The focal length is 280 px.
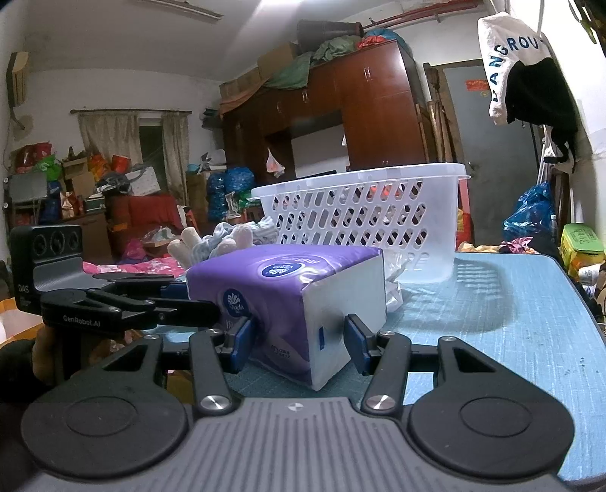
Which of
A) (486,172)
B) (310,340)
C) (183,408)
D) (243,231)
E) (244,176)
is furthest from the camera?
(244,176)

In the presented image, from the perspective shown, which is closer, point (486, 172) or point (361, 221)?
point (361, 221)

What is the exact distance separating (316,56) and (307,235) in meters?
3.06

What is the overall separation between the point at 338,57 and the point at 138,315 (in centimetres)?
310.2

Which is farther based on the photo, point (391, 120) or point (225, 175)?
point (225, 175)

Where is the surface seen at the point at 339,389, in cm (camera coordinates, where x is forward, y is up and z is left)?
(15.4, -8.1, -2.3)

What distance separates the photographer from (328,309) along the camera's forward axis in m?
0.15

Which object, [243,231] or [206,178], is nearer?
[243,231]

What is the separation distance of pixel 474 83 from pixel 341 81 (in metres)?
1.35

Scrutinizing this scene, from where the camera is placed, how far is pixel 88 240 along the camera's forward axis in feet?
7.71

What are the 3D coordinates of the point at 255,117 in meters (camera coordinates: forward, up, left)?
(3.295, 1.734, 0.581)

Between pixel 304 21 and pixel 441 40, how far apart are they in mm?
1597

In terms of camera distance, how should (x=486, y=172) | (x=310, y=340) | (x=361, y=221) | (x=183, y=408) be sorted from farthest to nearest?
(x=486, y=172) > (x=361, y=221) > (x=310, y=340) > (x=183, y=408)

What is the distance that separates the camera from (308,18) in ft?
8.48

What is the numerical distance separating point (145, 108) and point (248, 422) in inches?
170.52

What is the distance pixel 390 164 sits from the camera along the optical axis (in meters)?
2.45

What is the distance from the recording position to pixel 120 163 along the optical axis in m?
2.77

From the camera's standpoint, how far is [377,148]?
248.1 cm

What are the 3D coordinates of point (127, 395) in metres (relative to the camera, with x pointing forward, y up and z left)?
(0.051, -0.033, 0.040)

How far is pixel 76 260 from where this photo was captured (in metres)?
0.23

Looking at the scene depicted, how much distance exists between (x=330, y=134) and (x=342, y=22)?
154.2 cm

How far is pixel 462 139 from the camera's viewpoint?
2.20m

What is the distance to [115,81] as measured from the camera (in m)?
2.76
